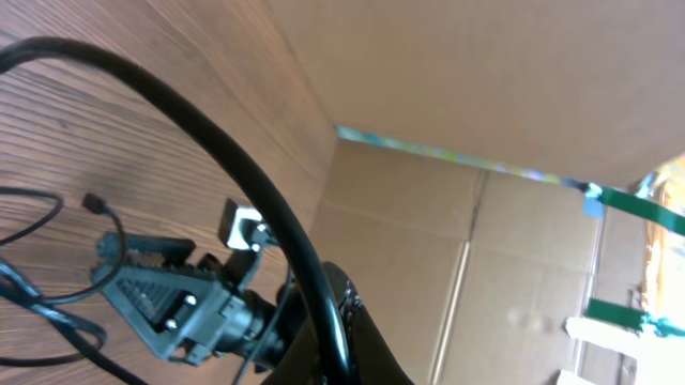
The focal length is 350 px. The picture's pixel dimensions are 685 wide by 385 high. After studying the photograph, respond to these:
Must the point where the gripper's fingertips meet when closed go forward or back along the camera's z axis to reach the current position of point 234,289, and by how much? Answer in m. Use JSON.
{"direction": "forward", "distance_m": 0.197}

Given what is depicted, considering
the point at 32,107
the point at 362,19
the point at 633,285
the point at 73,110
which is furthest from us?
the point at 633,285

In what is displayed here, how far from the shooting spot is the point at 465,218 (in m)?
0.944

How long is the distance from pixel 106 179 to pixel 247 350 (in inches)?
9.28

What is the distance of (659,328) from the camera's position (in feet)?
2.584

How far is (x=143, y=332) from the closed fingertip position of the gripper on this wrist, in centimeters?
21.4

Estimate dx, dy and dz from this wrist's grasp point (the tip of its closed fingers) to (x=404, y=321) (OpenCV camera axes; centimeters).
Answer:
(16.0, 30.4, 82.0)

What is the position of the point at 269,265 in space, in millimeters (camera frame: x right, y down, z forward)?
(-175, 170, 816)

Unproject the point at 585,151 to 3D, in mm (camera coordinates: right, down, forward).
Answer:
(503, -87, 715)

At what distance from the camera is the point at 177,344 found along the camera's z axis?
25.3cm

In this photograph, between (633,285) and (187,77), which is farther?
(633,285)

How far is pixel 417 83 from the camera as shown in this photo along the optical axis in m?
0.669

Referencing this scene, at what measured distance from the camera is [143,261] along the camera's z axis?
309mm

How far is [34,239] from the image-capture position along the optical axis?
315mm

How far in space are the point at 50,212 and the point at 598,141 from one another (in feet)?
2.802

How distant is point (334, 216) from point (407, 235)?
21.8 cm

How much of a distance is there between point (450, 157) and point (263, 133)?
1.844 ft

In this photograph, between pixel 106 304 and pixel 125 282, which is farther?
pixel 106 304

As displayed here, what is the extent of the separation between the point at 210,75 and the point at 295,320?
35.3 centimetres

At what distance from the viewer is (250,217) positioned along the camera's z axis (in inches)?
12.11

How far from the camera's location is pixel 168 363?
1.765 ft

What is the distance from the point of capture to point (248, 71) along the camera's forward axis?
563 millimetres

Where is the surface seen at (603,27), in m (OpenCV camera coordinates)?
(0.323, -0.207, 0.428)

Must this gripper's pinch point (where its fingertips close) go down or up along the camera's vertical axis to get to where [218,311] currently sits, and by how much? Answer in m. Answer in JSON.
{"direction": "down", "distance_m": 0.059}

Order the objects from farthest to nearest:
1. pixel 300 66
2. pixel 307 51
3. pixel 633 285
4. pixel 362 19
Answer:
pixel 633 285 → pixel 300 66 → pixel 307 51 → pixel 362 19

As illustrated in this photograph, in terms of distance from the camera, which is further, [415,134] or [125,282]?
[415,134]

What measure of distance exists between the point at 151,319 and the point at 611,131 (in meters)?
0.755
